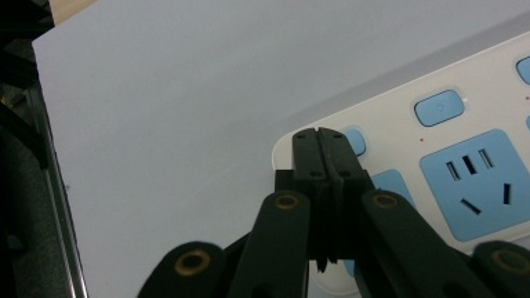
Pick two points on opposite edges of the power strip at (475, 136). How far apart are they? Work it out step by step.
Real span ~ 7.0 cm
Edges: (445, 66), (518, 238)
Span in the image = sqrt((518 - 445)**2 + (238 - 66)**2) = 187 px
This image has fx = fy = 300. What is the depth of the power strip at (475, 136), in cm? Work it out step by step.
Depth = focal length * real span / span in the image = 300 * 7.0 / 187 = 11.2 cm
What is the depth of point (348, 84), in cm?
16.5
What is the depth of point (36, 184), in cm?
113.5
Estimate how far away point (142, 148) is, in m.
0.189
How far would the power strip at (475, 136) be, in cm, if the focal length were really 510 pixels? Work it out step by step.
Depth = focal length * real span / span in the image = 510 * 7.0 / 187 = 19.1 cm
